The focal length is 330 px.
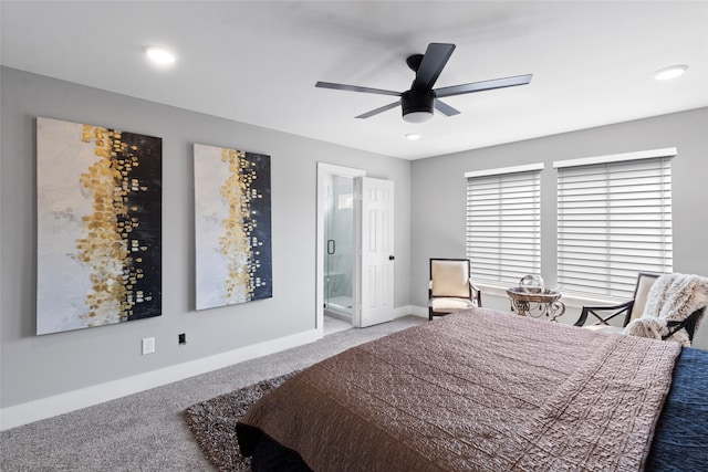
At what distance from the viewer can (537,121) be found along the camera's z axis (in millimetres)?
3412

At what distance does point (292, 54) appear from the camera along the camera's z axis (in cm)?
214

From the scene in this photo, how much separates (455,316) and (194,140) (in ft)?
9.17

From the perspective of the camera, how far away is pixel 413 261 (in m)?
5.45

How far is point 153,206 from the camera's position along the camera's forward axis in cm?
286

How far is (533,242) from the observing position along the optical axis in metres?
4.11

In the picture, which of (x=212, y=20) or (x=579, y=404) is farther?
(x=212, y=20)

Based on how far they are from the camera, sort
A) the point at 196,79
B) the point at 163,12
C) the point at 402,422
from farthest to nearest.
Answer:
the point at 196,79 > the point at 163,12 > the point at 402,422

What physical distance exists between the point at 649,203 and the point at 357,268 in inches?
130

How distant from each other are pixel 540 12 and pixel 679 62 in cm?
132

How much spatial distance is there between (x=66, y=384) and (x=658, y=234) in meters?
5.32

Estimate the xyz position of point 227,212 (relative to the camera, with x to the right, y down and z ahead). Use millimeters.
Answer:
(-1244, -228, 3287)

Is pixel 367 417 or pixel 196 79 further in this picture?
pixel 196 79

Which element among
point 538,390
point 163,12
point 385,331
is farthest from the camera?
point 385,331

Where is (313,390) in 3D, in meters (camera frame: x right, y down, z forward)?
(-0.17, 0.66, 1.44)

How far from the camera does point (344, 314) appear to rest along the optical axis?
17.0 feet

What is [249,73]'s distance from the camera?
7.88 feet

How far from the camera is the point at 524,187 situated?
418cm

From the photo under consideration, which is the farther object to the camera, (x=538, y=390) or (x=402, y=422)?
(x=538, y=390)

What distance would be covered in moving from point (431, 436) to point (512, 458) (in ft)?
0.78

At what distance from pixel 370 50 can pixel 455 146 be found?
2670mm

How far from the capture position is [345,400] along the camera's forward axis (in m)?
1.32

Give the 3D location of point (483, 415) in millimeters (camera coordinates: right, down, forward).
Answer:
(468, 646, 1206)
